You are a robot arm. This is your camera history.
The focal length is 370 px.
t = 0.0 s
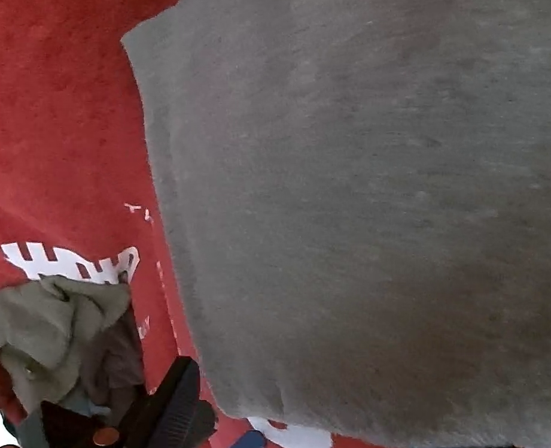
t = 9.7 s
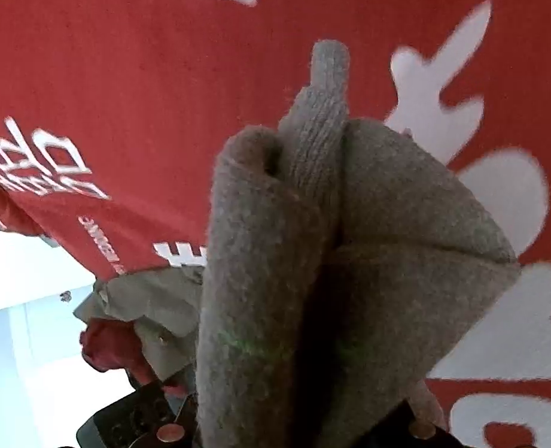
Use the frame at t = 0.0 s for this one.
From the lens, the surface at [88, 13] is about 22 centimeters away.
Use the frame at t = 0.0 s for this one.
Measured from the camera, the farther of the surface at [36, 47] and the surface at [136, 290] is the surface at [136, 290].
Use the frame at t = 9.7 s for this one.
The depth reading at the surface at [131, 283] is 103 centimeters.
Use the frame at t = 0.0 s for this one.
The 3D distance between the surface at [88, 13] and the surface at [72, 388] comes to 82 centimeters.
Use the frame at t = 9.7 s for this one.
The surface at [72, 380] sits 252 centimeters from the camera.
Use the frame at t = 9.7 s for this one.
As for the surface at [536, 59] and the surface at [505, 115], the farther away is the surface at [505, 115].
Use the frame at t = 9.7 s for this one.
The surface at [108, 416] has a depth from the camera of 24 centimeters.
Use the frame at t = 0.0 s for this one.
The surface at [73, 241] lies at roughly 56 centimeters from the camera.
